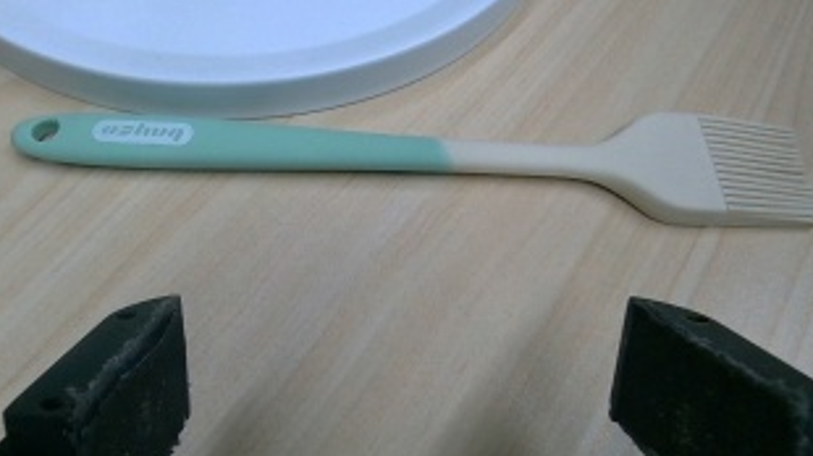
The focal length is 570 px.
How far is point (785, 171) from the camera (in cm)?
14.6
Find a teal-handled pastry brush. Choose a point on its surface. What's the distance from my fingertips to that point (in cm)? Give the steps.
Where the fingertips would meet: at (400, 331), depth ~ 11.4 cm
Teal-handled pastry brush: at (413, 158), depth ~ 14.3 cm
Forward = object depth - fingertip depth = 14.3 - 11.4 = 2.9 cm
Right of the fingertips ~ 0.6 cm
Down from the fingertips ~ -4.1 cm
Total distance = sqrt(forward**2 + right**2 + down**2) = sqrt(2.9**2 + 0.6**2 + (-4.1)**2) = 5.1 cm
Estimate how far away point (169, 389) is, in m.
0.084
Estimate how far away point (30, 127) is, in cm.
14.0
